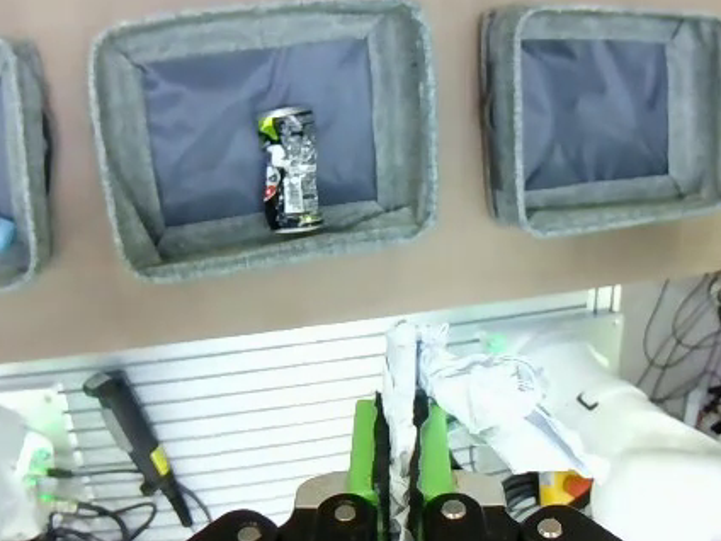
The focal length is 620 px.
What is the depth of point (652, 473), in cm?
57.2
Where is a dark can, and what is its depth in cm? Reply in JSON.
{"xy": [286, 130], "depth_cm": 53.0}
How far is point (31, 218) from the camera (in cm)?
47.5
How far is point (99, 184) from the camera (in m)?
0.55
